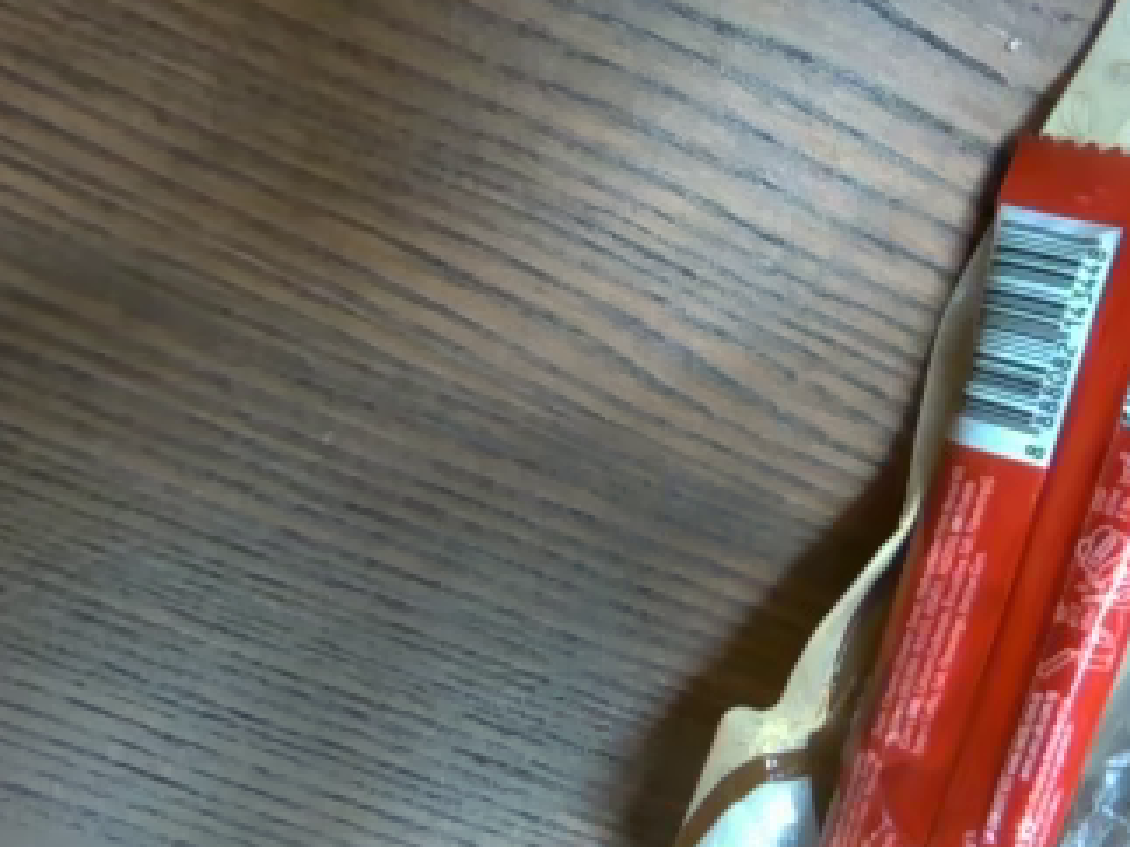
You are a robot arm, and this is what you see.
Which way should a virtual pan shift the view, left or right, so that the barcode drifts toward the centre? right
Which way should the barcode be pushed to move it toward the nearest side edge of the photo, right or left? right
